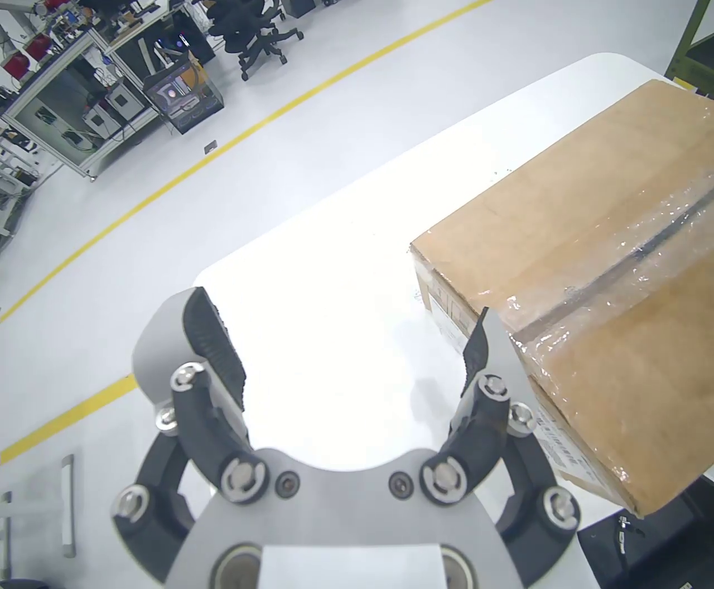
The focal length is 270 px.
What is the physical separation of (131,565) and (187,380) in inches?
63.46

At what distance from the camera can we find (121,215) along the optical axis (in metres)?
2.076

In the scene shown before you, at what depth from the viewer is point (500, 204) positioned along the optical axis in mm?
231

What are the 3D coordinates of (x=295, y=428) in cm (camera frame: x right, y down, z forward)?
(-7.5, 18.5, 37.7)

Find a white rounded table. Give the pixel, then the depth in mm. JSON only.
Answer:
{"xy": [345, 250], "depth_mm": 470}

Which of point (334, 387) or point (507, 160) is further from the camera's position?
point (507, 160)

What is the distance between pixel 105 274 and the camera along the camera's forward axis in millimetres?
1815

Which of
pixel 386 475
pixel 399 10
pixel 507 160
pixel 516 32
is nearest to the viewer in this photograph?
pixel 386 475

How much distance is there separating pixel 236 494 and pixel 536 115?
0.651 metres

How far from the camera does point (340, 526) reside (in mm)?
54

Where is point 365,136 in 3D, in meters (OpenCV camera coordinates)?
(0.102, -0.942, 1.529)

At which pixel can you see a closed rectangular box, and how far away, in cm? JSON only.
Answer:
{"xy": [602, 266], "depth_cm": 18.2}

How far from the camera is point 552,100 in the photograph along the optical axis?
17.75 inches

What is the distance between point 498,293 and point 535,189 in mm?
105

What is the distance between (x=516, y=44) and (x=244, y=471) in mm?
2346

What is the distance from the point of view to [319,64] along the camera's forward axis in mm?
2047

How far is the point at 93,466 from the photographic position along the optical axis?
1.201 metres

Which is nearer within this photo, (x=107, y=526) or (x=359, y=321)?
(x=359, y=321)

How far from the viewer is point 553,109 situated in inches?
17.47
